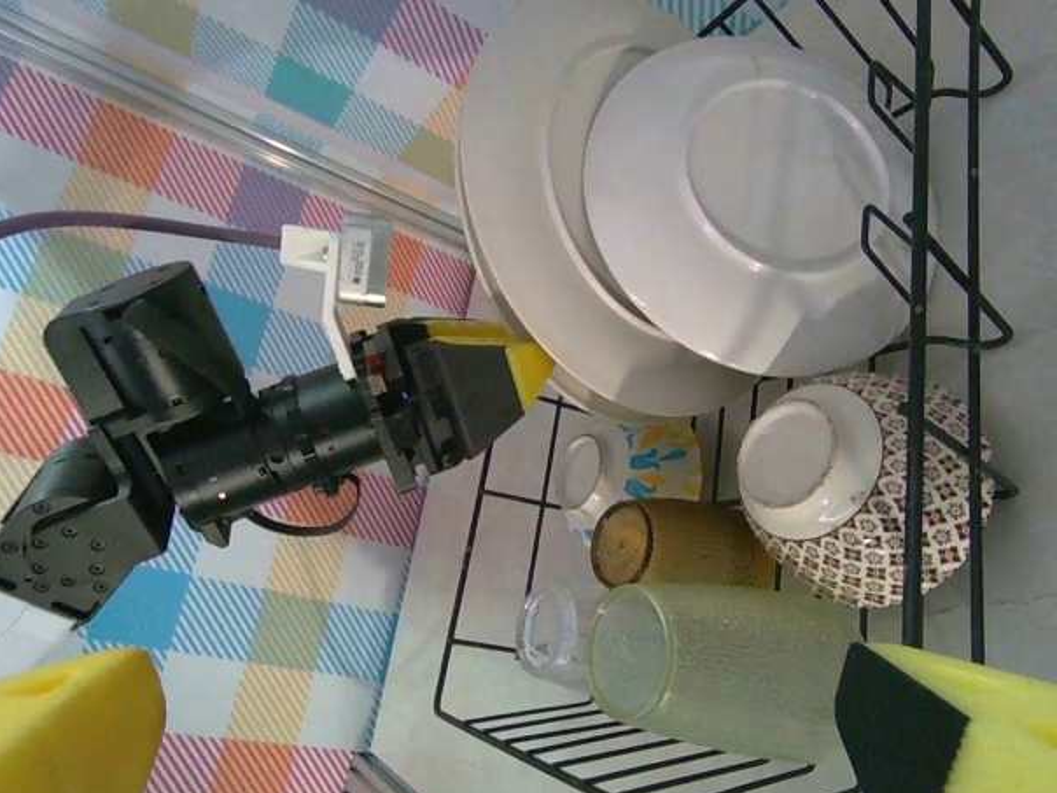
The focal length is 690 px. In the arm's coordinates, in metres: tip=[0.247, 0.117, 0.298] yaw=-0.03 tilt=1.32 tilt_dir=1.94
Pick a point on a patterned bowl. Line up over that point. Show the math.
Patterned bowl: at (611, 464)
Going straight down, the gripper lands: right of the picture
Error right in the picture ≈ -0.191 m
Error up in the picture ≈ 0.216 m
Picture right, in the arm's axes = (cos(yaw), sin(yaw)) = (cos(-0.03), sin(-0.03)) = (1.000, -0.030)
Picture up, in the arm's axes = (-sin(yaw), cos(yaw)) = (0.030, 1.000)
Move = error right × picture right + error up × picture up = -0.191 × (1.000, -0.030) + 0.216 × (0.030, 1.000) = (-0.185, 0.222) m
Goal = tip + move = (0.247, 0.117) + (-0.185, 0.222) = (0.062, 0.339) m
Distance to move = √((-0.185)² + 0.222²) = 0.289 m
Already lined up (within 0.02 m)? 0.289 ≥ 0.02, so no
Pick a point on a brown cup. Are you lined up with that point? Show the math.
Brown cup: at (650, 541)
Going straight down, the gripper lands: right of the picture
Error right in the picture ≈ -0.145 m
Error up in the picture ≈ 0.135 m
Picture right, in the arm's axes = (cos(yaw), sin(yaw)) = (cos(-0.03), sin(-0.03)) = (1.000, -0.030)
Picture up, in the arm's axes = (-sin(yaw), cos(yaw)) = (0.030, 1.000)
Move = error right × picture right + error up × picture up = -0.145 × (1.000, -0.030) + 0.135 × (0.030, 1.000) = (-0.141, 0.139) m
Goal = tip + move = (0.247, 0.117) + (-0.141, 0.139) = (0.106, 0.256) m
Distance to move = √((-0.141)² + 0.139²) = 0.198 m
Lined up (within 0.02 m)? 0.198 ≥ 0.02, so no
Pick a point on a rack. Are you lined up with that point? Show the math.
Rack: at (763, 786)
Going straight down, the gripper lands: right of the picture
Error right in the picture ≈ -0.173 m
Error up in the picture ≈ 0.032 m
Picture right, in the arm's axes = (cos(yaw), sin(yaw)) = (cos(-0.03), sin(-0.03)) = (1.000, -0.030)
Picture up, in the arm's axes = (-sin(yaw), cos(yaw)) = (0.030, 1.000)
Move = error right × picture right + error up × picture up = -0.173 × (1.000, -0.030) + 0.032 × (0.030, 1.000) = (-0.172, 0.037) m
Goal = tip + move = (0.247, 0.117) + (-0.172, 0.037) = (0.075, 0.154) m
Distance to move = √((-0.172)² + 0.037²) = 0.176 m
Lined up (within 0.02 m)? 0.176 ≥ 0.02, so no
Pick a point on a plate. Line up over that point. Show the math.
Plate: at (725, 209)
Going straight down, the gripper lands: right of the picture
Error right in the picture ≈ -0.031 m
Error up in the picture ≈ 0.256 m
Picture right, in the arm's axes = (cos(yaw), sin(yaw)) = (cos(-0.03), sin(-0.03)) = (1.000, -0.030)
Picture up, in the arm's axes = (-sin(yaw), cos(yaw)) = (0.030, 1.000)
Move = error right × picture right + error up × picture up = -0.031 × (1.000, -0.030) + 0.256 × (0.030, 1.000) = (-0.023, 0.257) m
Goal = tip + move = (0.247, 0.117) + (-0.023, 0.257) = (0.224, 0.374) m
Distance to move = √((-0.023)² + 0.257²) = 0.258 m
Already lined up (within 0.02 m)? 0.258 ≥ 0.02, so no
